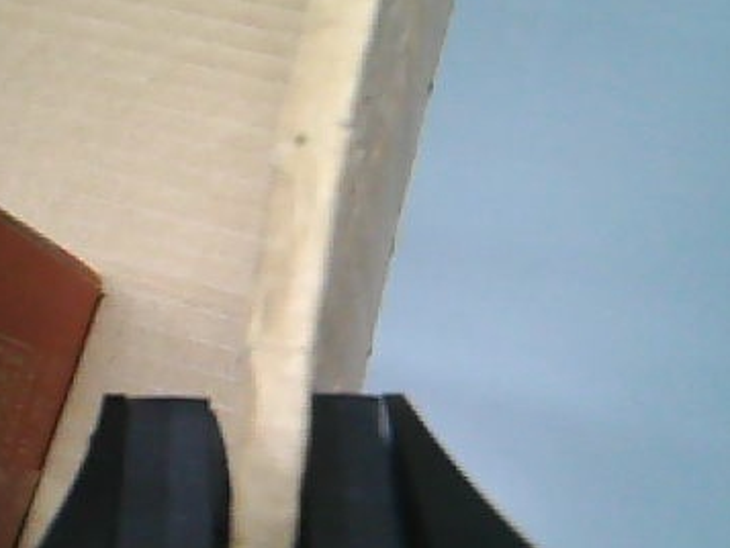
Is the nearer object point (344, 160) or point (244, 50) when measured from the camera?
point (344, 160)

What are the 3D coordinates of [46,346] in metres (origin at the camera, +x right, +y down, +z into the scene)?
(-0.079, 0.018, 0.244)

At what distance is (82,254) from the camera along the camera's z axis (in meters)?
0.28

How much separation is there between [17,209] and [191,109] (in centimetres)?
6.0

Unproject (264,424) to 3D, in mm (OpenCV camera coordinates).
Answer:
(-10, 15, 104)

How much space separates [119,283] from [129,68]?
6.9cm

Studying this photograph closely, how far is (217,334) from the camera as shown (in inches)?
11.20

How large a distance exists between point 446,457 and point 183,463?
0.03 m

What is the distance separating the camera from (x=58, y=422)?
265 millimetres

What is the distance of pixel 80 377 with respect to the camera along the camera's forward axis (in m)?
0.27

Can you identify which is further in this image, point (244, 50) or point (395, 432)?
point (244, 50)

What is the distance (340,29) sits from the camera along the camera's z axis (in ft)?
0.38

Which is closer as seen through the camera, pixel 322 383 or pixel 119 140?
pixel 322 383

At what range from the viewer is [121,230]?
286mm

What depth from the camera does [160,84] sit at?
0.983 ft

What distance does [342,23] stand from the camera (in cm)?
11.7

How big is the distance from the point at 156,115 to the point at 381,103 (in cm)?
17.6

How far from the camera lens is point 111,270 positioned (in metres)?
0.28

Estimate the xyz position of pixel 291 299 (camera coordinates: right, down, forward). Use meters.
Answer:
(-0.008, 0.003, 0.110)

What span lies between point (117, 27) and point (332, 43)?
0.21 m

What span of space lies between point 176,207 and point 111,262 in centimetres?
2.5
